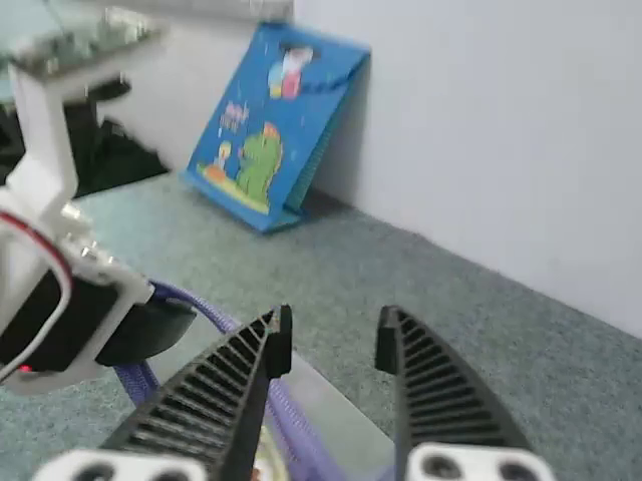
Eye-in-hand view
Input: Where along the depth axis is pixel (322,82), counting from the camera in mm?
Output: 568 mm
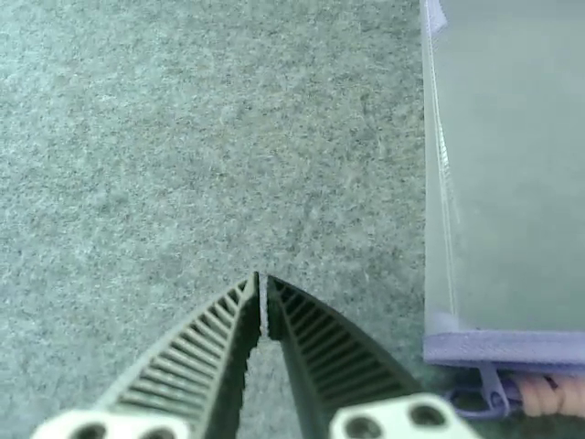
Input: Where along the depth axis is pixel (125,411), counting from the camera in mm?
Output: 77 mm
